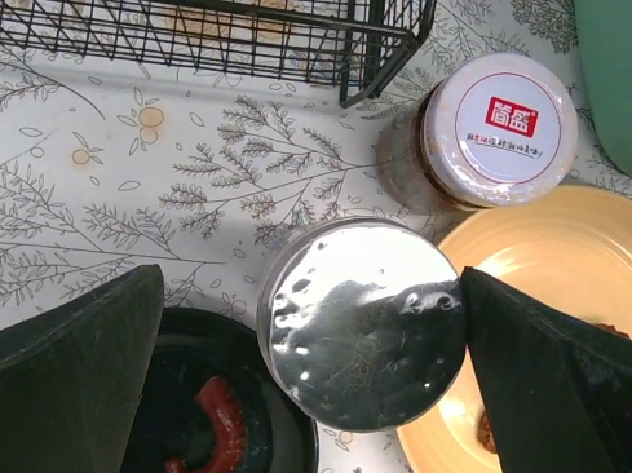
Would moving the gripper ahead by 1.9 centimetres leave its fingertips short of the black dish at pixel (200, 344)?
Yes
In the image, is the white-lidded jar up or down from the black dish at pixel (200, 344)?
Up
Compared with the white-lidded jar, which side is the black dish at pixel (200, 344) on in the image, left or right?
Left
